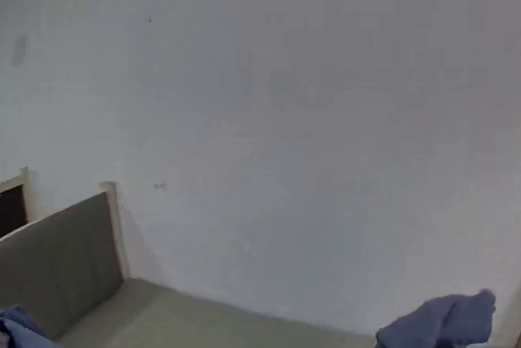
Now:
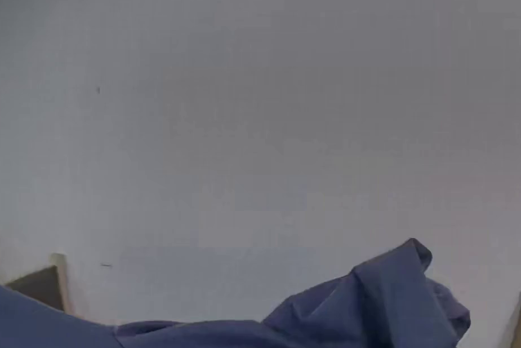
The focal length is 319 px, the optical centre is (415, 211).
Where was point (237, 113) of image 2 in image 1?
[296, 33]
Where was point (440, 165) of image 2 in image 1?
[490, 85]
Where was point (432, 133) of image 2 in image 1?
[484, 56]
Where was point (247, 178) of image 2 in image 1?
[305, 93]
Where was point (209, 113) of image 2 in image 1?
[267, 34]
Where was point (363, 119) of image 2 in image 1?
[419, 40]
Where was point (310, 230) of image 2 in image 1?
[365, 141]
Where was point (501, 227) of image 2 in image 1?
out of view
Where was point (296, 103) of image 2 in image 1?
[354, 24]
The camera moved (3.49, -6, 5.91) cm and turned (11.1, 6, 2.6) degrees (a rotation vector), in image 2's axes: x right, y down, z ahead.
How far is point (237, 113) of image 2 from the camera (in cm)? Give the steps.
Same point in image 1: (296, 33)
Lens distortion: too large to triangulate
Depth ≈ 68.1 cm
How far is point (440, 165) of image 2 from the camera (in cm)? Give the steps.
Same point in image 1: (490, 85)
Lens distortion: too large to triangulate
Depth ≈ 74.3 cm
